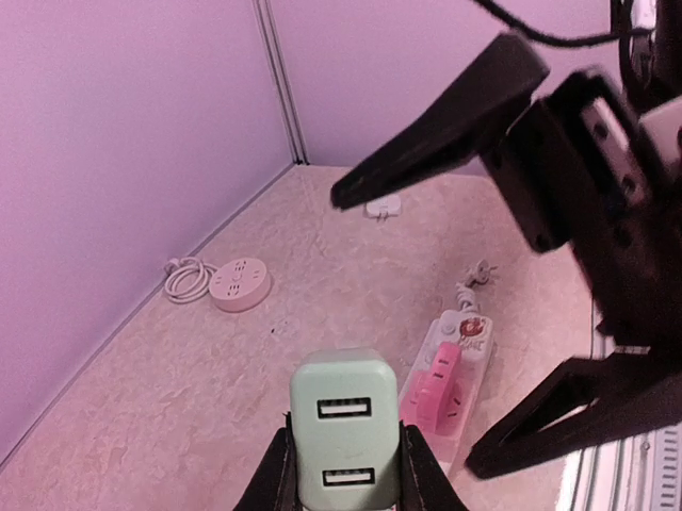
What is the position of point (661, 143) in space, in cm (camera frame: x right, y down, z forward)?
(9.5, -3.4, 8.0)

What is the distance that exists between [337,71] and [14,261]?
783 millimetres

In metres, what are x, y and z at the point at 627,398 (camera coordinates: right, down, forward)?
(0.078, 0.039, 0.077)

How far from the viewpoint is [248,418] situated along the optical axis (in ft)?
1.364

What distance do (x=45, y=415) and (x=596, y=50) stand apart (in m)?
1.173

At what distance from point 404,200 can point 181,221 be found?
1.485 ft

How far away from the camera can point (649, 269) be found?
0.274 feet

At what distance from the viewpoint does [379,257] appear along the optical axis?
61.1 centimetres

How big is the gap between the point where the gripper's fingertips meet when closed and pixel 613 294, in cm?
9.2

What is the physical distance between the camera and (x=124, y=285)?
2.014 ft

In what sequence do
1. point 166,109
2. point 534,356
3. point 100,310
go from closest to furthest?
point 534,356, point 100,310, point 166,109

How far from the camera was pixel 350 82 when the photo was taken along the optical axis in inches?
33.00

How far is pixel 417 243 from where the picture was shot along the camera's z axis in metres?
0.623

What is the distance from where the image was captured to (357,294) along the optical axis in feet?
1.817

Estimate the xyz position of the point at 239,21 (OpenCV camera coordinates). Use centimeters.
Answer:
(-24.0, -54.6, 73.9)

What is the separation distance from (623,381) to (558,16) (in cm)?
73.8

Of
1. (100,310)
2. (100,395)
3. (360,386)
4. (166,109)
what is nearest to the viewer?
(360,386)

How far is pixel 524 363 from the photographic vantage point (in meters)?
0.402

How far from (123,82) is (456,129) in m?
0.666

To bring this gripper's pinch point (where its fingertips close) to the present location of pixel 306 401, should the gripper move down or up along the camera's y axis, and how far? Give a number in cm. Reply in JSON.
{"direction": "up", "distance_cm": 1.9}

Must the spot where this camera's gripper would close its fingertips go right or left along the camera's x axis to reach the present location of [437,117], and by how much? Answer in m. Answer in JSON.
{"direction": "right", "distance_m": 0.024}

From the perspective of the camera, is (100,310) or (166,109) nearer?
(100,310)

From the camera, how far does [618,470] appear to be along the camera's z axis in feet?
0.877

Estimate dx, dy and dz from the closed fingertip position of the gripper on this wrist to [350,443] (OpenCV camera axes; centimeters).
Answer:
(0.0, -1.0, -1.8)

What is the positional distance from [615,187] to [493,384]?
0.356 m

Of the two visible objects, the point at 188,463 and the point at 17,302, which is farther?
the point at 17,302

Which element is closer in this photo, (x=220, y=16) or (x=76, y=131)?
(x=76, y=131)
